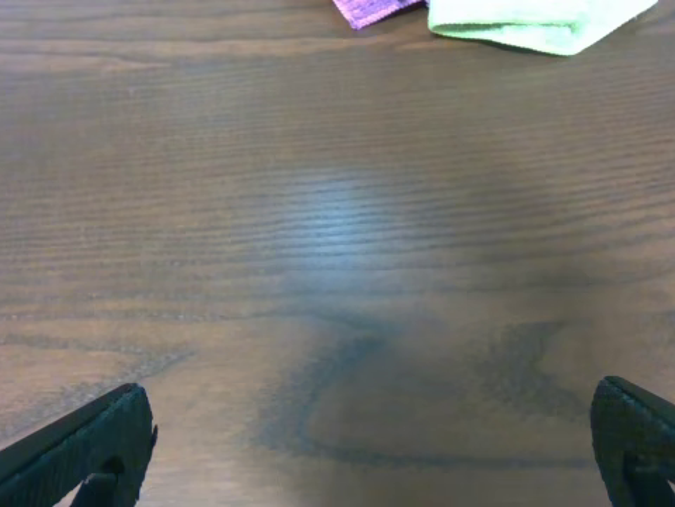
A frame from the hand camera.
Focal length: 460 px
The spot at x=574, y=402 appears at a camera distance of 174 millimetres.
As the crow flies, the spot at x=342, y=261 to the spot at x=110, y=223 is 115 millimetres.
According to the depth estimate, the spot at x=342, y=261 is 209 millimetres from the camera.
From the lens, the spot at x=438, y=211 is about 219 millimetres away.
